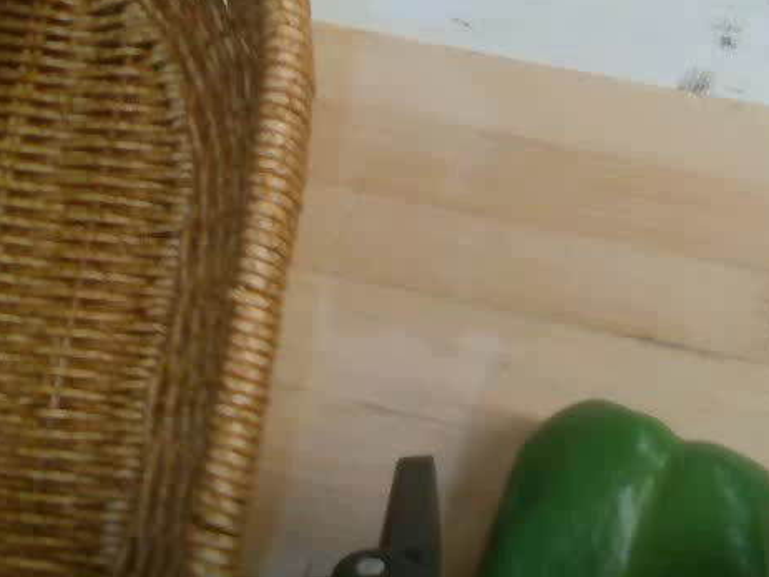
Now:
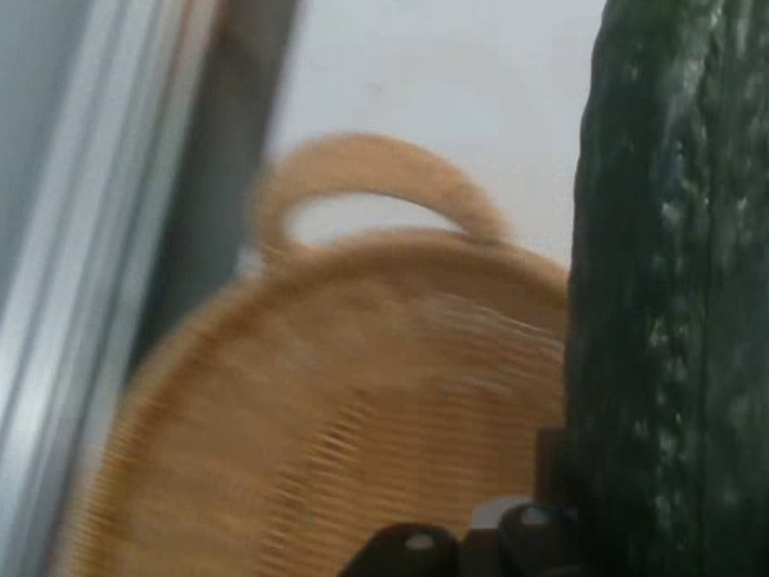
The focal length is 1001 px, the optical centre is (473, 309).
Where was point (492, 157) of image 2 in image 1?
out of view
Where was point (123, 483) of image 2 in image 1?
out of view
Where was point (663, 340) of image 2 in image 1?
out of view
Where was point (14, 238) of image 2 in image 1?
out of view
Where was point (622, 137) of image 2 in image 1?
out of view
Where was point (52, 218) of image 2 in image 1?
out of view
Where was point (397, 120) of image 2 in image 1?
out of view
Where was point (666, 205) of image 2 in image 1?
out of view
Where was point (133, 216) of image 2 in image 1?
out of view
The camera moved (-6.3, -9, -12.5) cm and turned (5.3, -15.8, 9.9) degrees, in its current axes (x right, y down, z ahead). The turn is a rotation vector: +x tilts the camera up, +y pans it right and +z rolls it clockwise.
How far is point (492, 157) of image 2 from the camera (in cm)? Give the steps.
Same point in image 1: out of view, so can't triangulate
Depth by eye: about 47.5 cm
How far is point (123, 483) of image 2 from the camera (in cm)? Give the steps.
Same point in image 1: out of view, so can't triangulate
Depth by eye: about 42.4 cm
